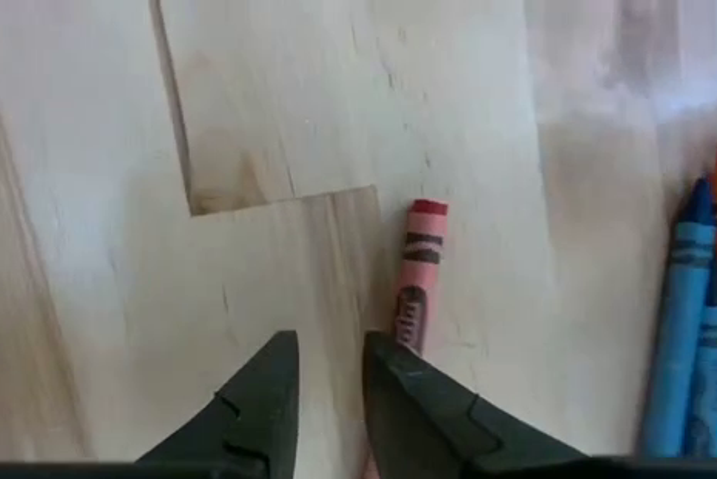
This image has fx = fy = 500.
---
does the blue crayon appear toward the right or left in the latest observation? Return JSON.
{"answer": "right"}
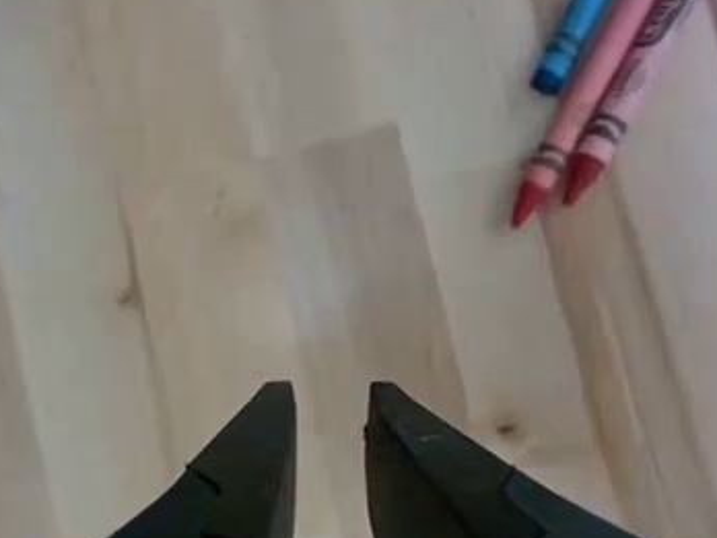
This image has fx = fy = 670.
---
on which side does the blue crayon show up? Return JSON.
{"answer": "right"}
